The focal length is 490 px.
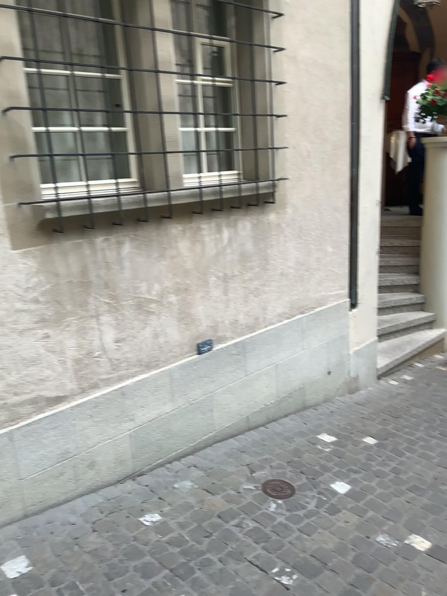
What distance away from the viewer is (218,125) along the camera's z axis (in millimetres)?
3068

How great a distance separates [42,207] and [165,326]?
0.96 meters

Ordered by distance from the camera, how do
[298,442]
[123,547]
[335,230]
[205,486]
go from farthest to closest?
[335,230]
[298,442]
[205,486]
[123,547]

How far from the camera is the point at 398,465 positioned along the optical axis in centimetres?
307

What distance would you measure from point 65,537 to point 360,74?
3553 millimetres

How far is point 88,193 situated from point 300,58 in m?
1.75

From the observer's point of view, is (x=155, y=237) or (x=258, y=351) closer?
(x=155, y=237)

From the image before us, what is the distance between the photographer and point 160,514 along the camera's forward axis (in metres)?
2.45

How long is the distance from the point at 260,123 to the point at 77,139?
126 cm

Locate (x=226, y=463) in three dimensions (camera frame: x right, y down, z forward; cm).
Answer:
(2, 103, 295)

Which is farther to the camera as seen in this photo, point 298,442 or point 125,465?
point 298,442

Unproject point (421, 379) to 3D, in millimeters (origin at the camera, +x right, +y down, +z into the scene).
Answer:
(1861, 824, 4629)

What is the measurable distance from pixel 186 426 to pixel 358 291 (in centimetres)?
193

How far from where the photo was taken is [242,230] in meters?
3.13

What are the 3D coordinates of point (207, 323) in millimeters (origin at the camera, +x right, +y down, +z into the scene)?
(-94, 198, 3041)

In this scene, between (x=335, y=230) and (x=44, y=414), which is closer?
(x=44, y=414)

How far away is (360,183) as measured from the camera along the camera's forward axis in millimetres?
3943

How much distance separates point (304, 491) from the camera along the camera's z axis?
272 centimetres

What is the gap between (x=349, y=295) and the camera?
413 centimetres

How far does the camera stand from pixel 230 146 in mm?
3193

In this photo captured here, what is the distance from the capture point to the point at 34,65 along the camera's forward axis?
6.94 feet

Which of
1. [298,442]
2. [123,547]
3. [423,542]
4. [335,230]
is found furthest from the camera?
[335,230]

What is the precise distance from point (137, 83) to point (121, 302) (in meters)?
1.14
